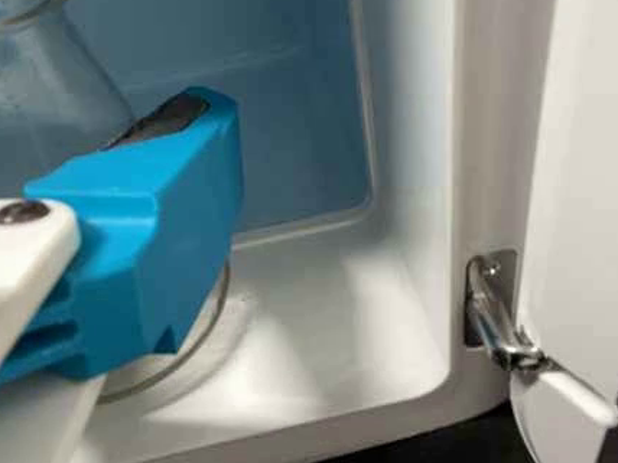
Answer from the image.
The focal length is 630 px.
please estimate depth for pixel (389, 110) Around 17.8 cm.
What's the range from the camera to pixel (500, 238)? 14.0 cm from the camera.
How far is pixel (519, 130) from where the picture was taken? It's 12.2 cm away.
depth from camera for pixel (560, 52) Somewhere near 10.6 cm.
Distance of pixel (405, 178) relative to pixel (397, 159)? I get 0.7 cm.
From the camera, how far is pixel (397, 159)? About 17.7 cm.
